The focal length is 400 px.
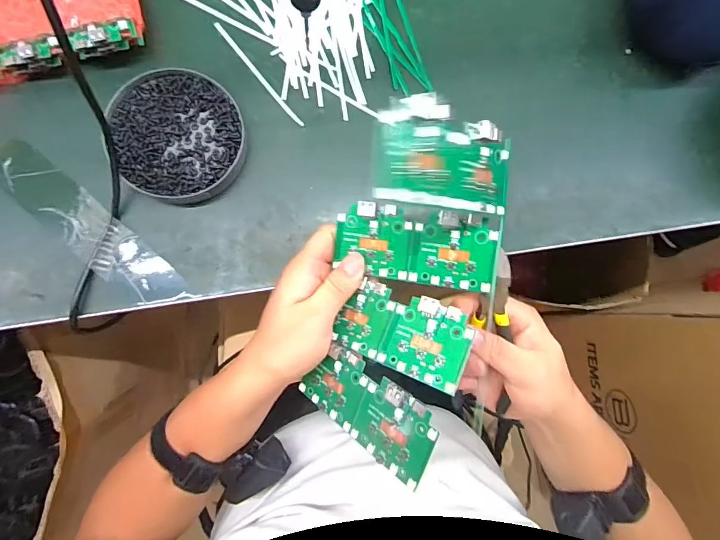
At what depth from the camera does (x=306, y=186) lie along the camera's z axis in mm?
368

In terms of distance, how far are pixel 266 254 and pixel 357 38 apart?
227 mm

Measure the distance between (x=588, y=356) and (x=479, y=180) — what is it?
2.347 feet

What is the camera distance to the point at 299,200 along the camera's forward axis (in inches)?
14.40

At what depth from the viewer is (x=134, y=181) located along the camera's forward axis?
33.1cm

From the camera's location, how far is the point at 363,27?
387mm

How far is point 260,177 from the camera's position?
36.2 centimetres

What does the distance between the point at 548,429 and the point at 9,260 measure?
0.466m

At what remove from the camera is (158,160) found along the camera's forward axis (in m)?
0.340

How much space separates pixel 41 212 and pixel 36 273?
0.051 metres

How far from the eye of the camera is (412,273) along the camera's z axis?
294 mm

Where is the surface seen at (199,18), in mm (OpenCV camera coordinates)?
(-149, -234, 371)

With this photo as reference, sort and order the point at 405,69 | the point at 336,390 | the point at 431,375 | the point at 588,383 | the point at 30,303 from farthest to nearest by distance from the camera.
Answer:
the point at 588,383 > the point at 405,69 > the point at 30,303 > the point at 336,390 > the point at 431,375

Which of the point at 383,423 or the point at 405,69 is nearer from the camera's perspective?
the point at 383,423

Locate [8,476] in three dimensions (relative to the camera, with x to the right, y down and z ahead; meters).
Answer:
(-0.712, 0.417, 0.808)

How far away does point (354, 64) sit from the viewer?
38.3 cm

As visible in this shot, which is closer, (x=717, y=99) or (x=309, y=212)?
(x=309, y=212)

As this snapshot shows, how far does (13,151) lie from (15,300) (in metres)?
0.126

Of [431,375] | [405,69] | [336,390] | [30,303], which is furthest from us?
[405,69]

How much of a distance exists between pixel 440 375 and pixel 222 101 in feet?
0.955

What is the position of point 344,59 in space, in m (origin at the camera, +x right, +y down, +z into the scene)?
(-0.015, -0.202, 0.382)

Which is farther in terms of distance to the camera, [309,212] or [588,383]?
[588,383]

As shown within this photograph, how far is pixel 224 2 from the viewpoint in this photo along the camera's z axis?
14.75 inches
